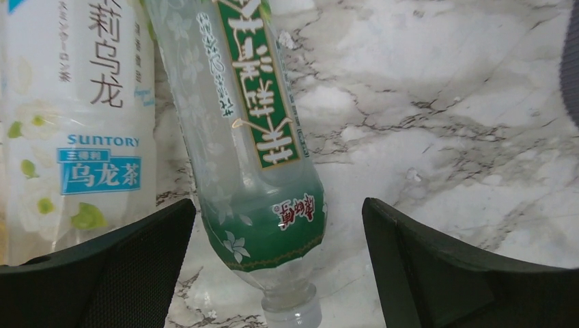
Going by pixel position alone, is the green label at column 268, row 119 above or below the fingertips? Above.
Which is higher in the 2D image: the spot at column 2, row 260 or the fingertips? The fingertips.
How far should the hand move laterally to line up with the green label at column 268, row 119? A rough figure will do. 3 millimeters to the left.
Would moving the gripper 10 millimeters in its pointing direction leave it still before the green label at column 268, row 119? Yes.
